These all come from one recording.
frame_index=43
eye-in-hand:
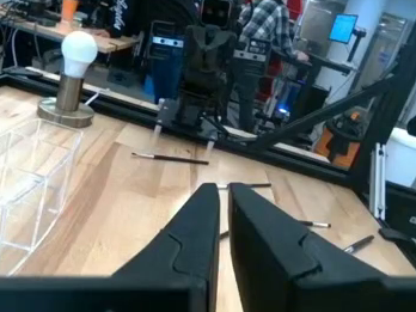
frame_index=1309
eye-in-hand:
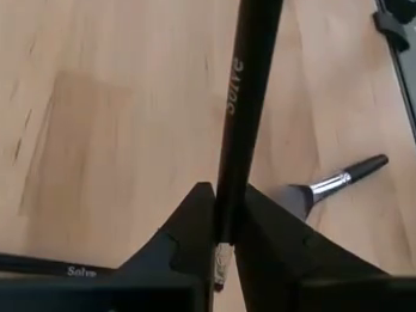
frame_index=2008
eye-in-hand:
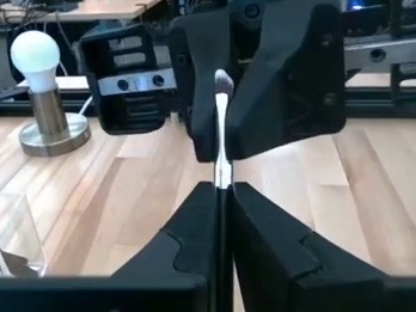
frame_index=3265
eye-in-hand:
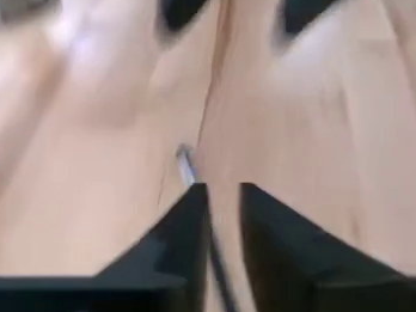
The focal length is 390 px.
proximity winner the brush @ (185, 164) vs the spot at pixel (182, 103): The brush @ (185, 164).
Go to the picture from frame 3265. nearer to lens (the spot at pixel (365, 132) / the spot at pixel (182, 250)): The spot at pixel (182, 250).
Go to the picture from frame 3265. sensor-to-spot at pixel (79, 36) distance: 349 mm.
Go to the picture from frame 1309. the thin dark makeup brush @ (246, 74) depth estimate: 74 mm.
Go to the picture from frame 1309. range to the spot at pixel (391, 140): 353 mm.
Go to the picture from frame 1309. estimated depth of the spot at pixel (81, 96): 182 mm.
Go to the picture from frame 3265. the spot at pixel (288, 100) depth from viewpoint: 259 mm.
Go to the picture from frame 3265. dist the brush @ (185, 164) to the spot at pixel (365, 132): 108 mm.
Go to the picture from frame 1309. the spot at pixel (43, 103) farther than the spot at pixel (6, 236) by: 26 mm.
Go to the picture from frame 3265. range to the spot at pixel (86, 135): 255 mm.
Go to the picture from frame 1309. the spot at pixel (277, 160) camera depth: 250 mm.
